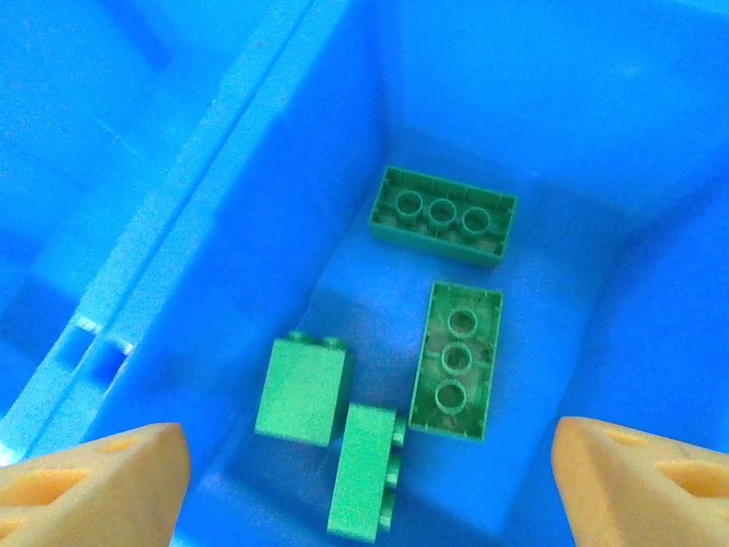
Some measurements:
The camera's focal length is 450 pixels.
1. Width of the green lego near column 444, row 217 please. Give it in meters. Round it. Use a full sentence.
The breadth of the green lego near column 444, row 217 is about 0.03 m.
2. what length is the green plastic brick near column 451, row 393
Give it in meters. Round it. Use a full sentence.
The estimated length of the green plastic brick near column 451, row 393 is 0.06 m.
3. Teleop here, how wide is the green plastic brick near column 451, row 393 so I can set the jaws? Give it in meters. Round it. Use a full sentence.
The true width of the green plastic brick near column 451, row 393 is 0.03 m.
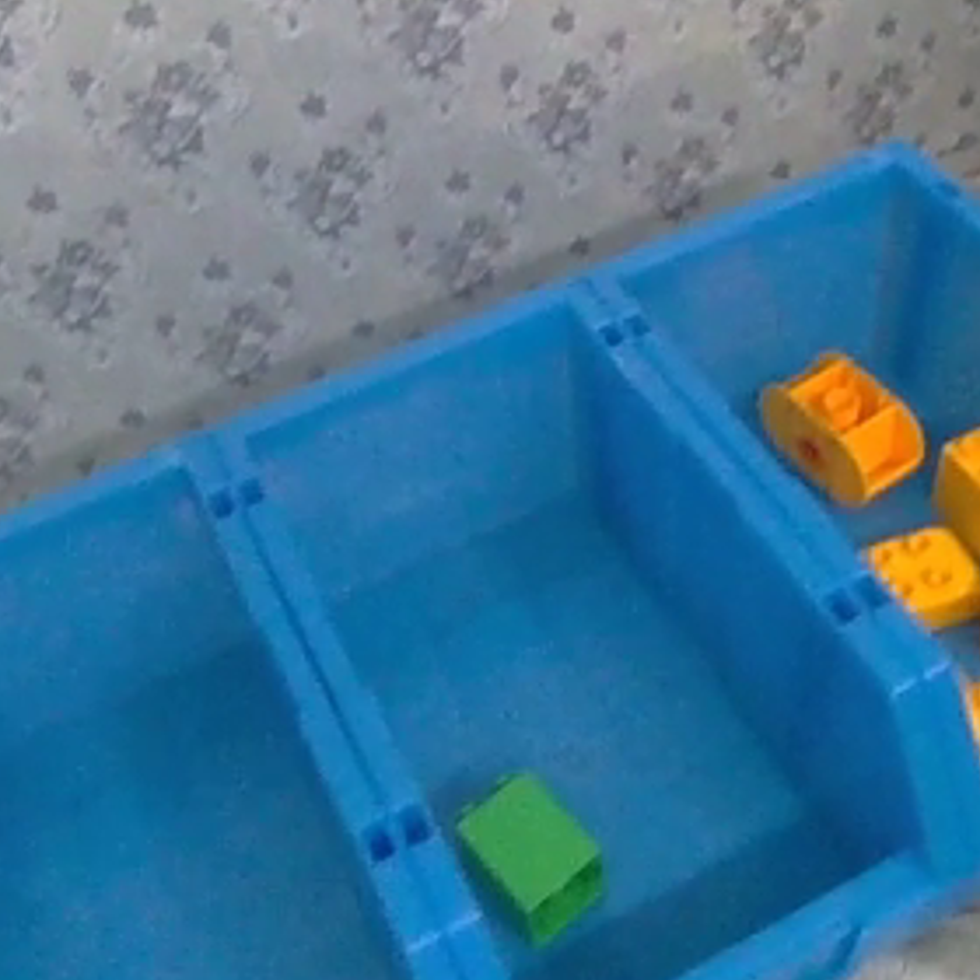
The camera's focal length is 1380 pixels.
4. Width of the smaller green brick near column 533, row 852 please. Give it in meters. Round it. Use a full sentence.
The breadth of the smaller green brick near column 533, row 852 is about 0.03 m.
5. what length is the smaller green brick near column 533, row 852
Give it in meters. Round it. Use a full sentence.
The estimated length of the smaller green brick near column 533, row 852 is 0.05 m.
